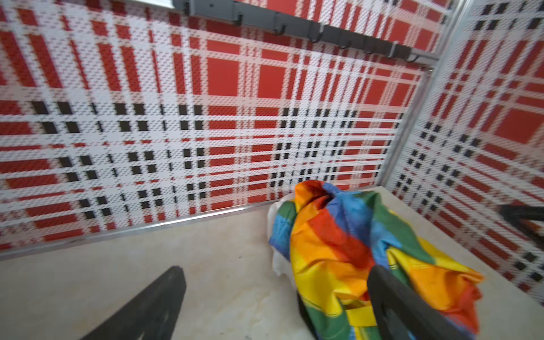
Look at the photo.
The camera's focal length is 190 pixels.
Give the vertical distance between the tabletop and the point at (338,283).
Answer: ~13.9 cm
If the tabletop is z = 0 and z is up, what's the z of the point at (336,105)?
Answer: ~29.0 cm
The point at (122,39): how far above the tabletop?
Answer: ~38.0 cm
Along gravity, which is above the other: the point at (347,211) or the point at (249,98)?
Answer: The point at (249,98)
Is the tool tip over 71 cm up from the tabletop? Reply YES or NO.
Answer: NO
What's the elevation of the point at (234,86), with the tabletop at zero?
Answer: ~32.2 cm
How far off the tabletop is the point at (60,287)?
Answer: ~0.0 cm
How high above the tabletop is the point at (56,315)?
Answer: ~0.0 cm
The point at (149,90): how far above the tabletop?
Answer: ~30.3 cm
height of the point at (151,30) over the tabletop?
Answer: ~39.9 cm
